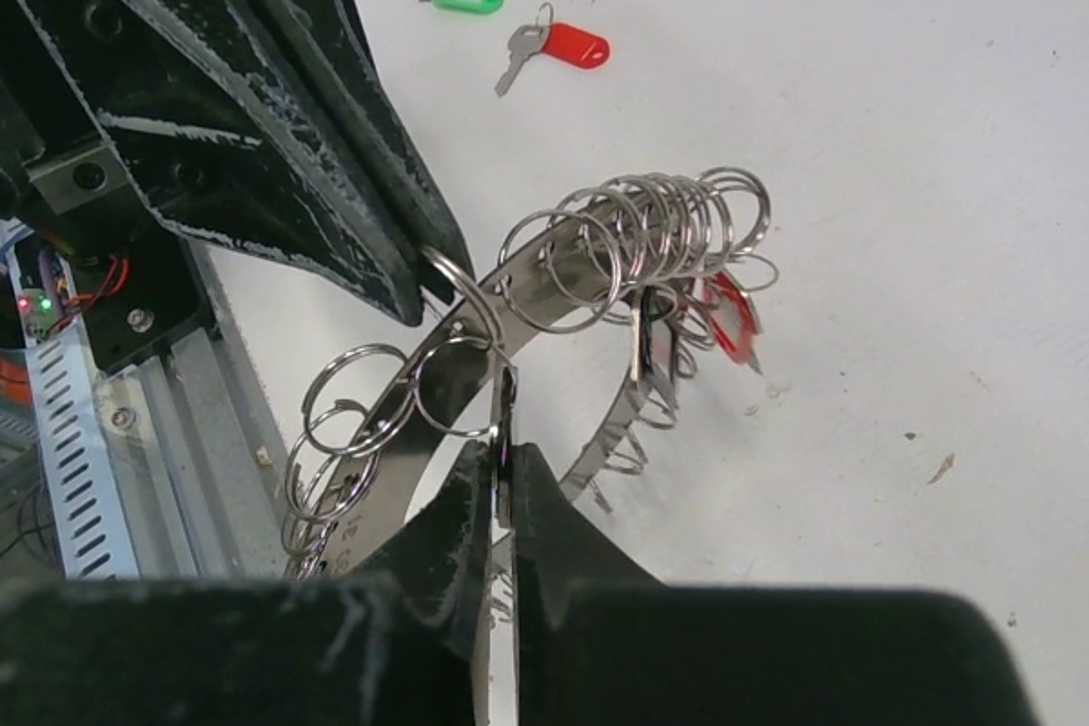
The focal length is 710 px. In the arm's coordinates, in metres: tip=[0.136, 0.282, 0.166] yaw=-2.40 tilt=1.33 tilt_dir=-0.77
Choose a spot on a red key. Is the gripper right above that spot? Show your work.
Red key: at (570, 44)
Spot straight below the gripper: (599, 578)
Error right in the picture ≈ 0.000 m
Error up in the picture ≈ 0.297 m
Picture right, in the arm's axes = (cos(yaw), sin(yaw)) = (cos(-2.40), sin(-2.40)) = (-0.737, -0.675)
Picture up, in the arm's axes = (-sin(yaw), cos(yaw)) = (0.675, -0.737)
Move = error right × picture right + error up × picture up = 0.000 × (-0.737, -0.675) + 0.297 × (0.675, -0.737) = (0.200, -0.219) m
Goal = tip + move = (0.136, 0.282) + (0.200, -0.219) = (0.336, 0.063) m
Length of the move = √(0.200² + (-0.219)²) = 0.297 m
Lined up (within 0.02 m)? 0.297 ≥ 0.02, so no
